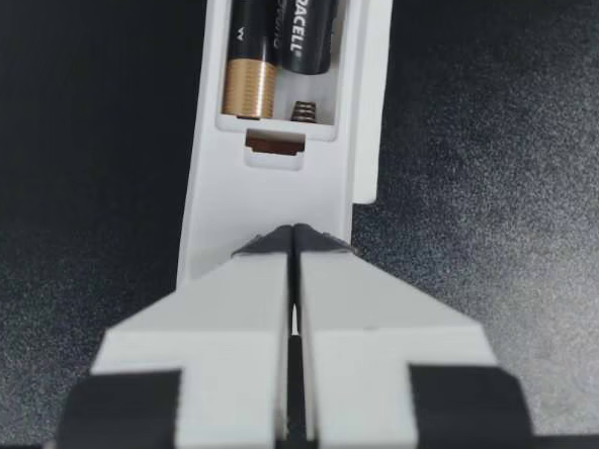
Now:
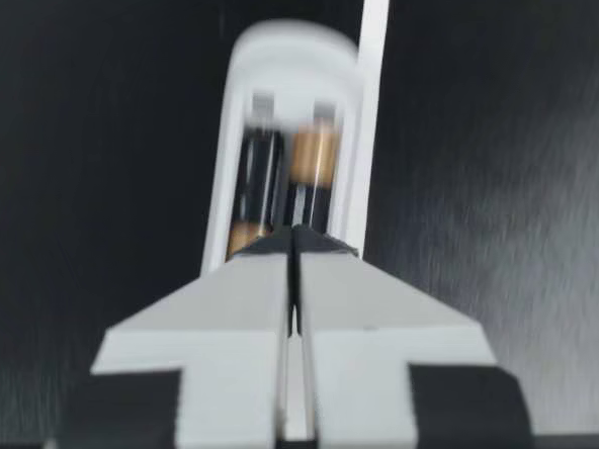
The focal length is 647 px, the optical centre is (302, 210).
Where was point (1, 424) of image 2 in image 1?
out of view
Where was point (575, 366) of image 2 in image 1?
out of view
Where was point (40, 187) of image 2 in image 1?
[11, 20]
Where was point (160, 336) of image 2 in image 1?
on the gripper
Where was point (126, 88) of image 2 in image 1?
out of view
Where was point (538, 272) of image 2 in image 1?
[588, 108]
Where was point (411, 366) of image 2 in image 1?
on the gripper
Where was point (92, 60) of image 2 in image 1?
out of view
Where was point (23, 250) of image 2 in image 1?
out of view
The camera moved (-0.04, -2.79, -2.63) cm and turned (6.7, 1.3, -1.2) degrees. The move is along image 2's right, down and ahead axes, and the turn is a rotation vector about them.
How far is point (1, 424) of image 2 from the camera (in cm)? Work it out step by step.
Match in image 1: out of view, so can't triangulate
Depth by eye ≈ 20.8 cm
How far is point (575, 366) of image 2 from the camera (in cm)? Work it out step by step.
Match in image 1: out of view, so can't triangulate
Depth by eye ≈ 22.1 cm
